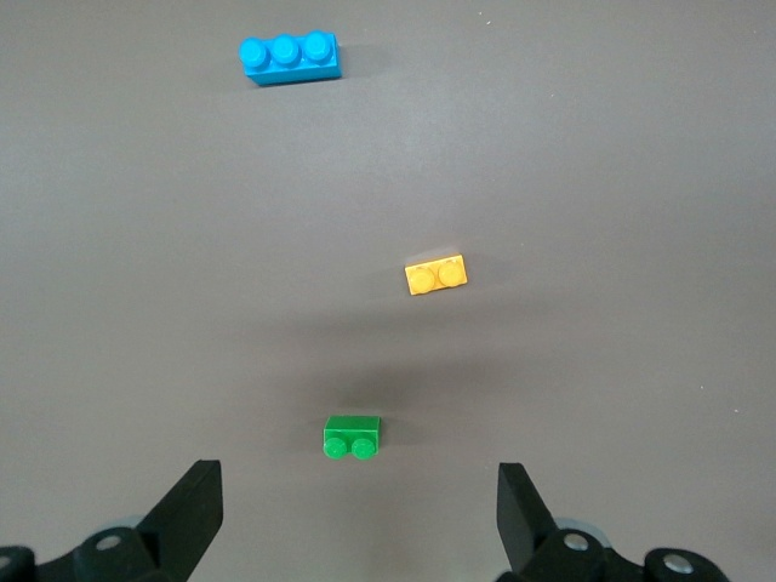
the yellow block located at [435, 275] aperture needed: 32 mm.
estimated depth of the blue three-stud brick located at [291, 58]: 455 mm.
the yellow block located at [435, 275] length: 61 mm.
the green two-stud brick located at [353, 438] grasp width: 63 mm.
